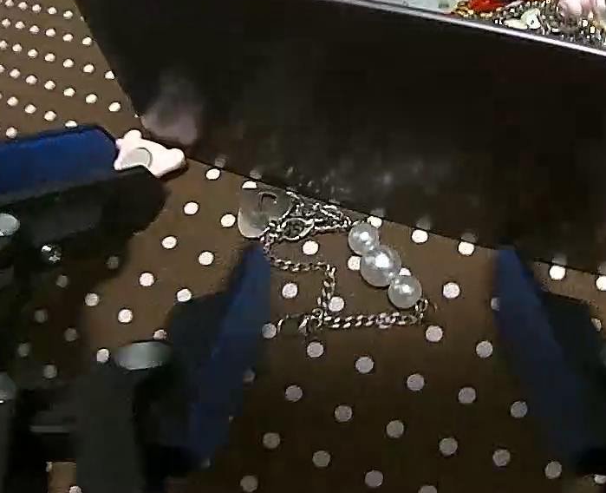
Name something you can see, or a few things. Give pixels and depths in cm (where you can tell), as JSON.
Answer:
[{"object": "tin", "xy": [382, 121], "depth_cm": 9.5}, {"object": "pearl chain", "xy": [401, 292]}]

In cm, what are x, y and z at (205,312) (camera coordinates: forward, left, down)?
(9.2, 1.7, 1.2)

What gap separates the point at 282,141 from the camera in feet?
0.384

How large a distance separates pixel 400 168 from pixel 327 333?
41mm

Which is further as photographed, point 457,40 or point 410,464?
point 410,464

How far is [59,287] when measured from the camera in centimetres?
13.7

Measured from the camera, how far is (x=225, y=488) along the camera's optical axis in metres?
0.109

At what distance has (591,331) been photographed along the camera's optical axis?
3.08 inches

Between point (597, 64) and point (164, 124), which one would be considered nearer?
point (597, 64)

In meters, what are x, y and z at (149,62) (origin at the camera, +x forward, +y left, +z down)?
(0.114, 0.036, -0.040)

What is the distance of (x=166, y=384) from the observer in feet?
0.255

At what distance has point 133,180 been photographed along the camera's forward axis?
0.127m

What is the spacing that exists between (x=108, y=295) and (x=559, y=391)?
107mm

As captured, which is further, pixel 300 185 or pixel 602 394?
pixel 300 185

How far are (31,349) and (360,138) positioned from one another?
0.103 metres

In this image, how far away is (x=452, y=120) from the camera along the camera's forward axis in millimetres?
86

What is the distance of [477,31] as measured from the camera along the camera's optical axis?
6.7cm

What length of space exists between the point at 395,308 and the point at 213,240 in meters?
0.049
